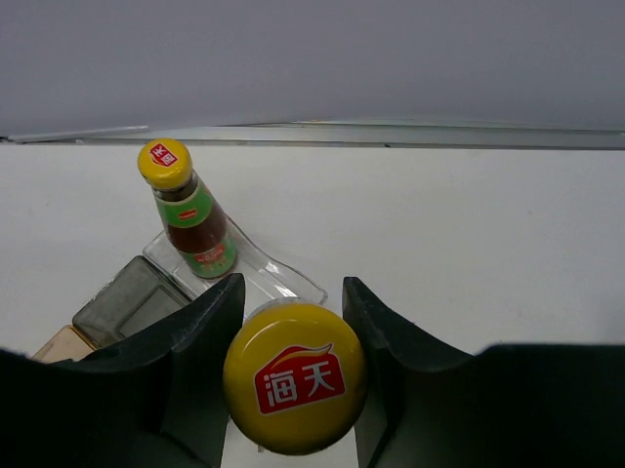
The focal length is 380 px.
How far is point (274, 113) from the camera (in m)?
0.492
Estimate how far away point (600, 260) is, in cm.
43.9
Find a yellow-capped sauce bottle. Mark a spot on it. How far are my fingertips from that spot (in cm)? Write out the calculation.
Where the fingertips would meet: at (294, 283), depth ≈ 14.9 cm
Yellow-capped sauce bottle: at (193, 218), depth ≈ 28.5 cm
Ahead = object depth − fingertip depth = 28.5 − 14.9 = 13.6 cm
Right of the fingertips ≈ -8.0 cm
Down from the fingertips ≈ -3.3 cm
Distance = √(ahead² + right² + down²) = √(13.6² + (-8.0)² + (-3.3)²) = 16.1 cm
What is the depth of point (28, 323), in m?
0.384
